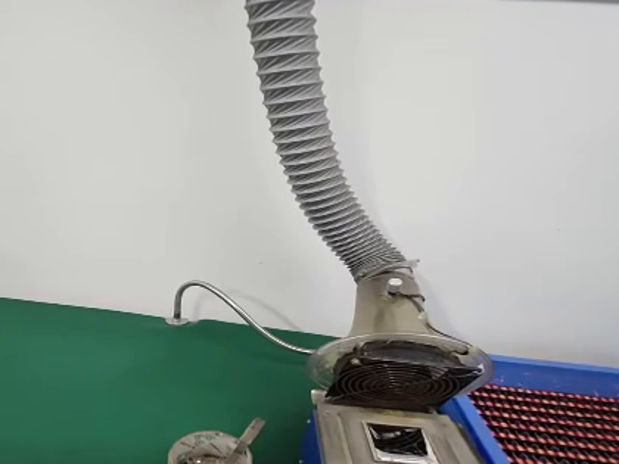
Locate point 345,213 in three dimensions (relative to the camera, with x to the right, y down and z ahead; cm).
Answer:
(4.0, -2.7, 60.8)

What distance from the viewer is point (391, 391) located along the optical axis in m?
0.459

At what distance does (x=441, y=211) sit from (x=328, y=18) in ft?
1.176

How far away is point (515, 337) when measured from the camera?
2.673 ft

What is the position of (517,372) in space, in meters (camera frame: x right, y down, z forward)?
(0.289, 0.265, 0.674)

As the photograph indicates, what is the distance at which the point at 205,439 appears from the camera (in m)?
0.429

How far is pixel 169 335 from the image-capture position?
0.761m

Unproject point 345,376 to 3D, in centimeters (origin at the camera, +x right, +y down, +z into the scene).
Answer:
(3.6, 19.0, 44.3)

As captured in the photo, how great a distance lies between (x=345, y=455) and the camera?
14.55 inches

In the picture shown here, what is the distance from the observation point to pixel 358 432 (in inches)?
15.87

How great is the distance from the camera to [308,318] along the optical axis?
31.67 inches

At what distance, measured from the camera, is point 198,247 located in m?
0.755

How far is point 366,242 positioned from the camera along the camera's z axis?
2.026 ft
